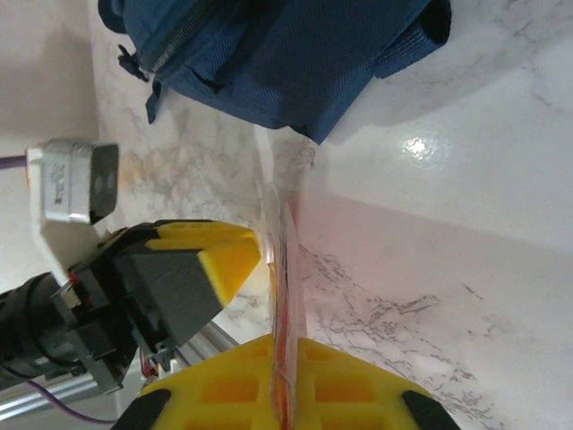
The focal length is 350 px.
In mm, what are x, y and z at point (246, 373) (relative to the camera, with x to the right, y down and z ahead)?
(-8, 31, 71)

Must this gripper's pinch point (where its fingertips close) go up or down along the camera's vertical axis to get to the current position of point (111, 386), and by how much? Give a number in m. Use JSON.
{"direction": "down", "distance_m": 0.050}

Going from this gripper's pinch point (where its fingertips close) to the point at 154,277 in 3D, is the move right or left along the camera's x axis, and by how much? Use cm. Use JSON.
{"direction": "left", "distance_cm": 6.9}

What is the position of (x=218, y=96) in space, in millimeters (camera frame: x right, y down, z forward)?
(-25, -46, 132)

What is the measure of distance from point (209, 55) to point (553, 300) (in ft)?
0.455

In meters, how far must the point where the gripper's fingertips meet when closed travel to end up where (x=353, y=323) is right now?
0.097

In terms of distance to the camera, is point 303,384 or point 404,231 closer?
point 303,384

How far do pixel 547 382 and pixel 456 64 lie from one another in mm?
112

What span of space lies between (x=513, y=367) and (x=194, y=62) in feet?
0.508

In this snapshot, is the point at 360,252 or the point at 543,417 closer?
the point at 543,417

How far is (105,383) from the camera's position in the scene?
177mm

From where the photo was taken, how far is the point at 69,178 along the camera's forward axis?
0.173 metres

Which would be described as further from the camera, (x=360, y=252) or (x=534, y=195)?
(x=360, y=252)

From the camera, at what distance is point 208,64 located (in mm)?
124

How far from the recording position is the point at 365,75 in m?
0.141

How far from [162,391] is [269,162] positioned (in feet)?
0.577

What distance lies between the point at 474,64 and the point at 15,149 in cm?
75.0

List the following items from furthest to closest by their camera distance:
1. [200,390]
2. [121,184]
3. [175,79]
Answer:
[121,184] → [175,79] → [200,390]

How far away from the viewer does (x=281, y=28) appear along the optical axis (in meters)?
0.105

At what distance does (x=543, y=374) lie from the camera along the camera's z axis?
0.377 ft

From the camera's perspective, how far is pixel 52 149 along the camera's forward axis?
170 millimetres

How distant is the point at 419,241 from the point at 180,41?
11.8cm

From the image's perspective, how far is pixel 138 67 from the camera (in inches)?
15.03

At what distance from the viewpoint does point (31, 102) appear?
629 millimetres

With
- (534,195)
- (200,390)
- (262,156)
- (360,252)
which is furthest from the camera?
(262,156)

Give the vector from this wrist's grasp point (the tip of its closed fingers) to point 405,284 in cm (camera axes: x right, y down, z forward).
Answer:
(5.1, -0.7, 6.1)

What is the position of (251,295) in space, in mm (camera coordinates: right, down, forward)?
(-26, 58, 263)
